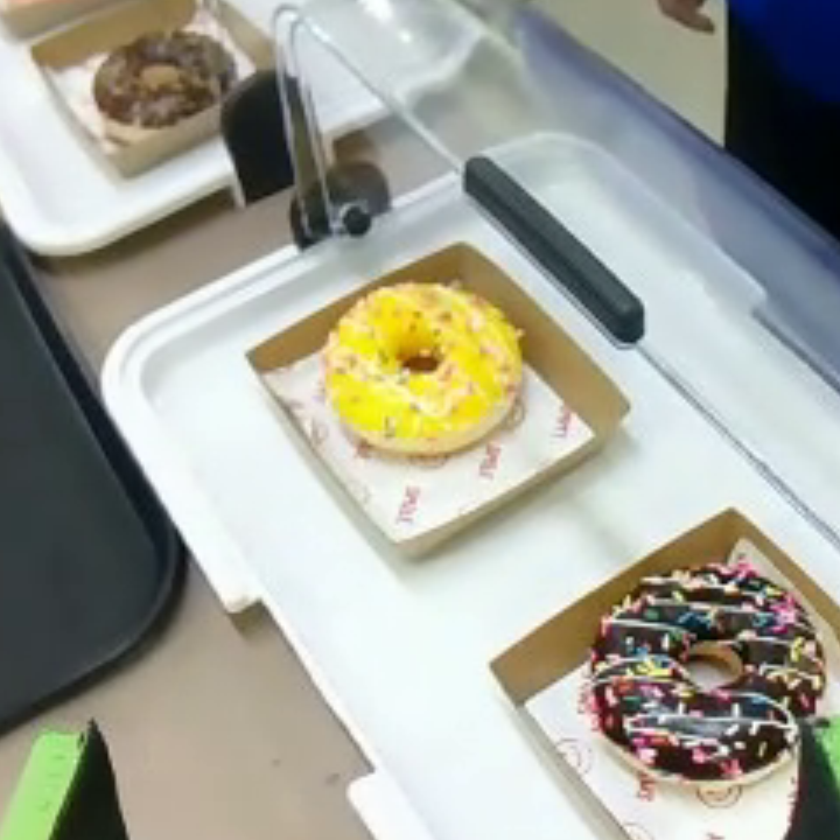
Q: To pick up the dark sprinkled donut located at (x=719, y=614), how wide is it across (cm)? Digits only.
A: 9.2
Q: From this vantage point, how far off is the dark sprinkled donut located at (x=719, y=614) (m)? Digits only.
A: 0.490
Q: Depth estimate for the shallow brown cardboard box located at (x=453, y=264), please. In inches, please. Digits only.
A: 25.6
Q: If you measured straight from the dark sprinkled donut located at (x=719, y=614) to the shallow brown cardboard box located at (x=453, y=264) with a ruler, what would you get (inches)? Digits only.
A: 9.7
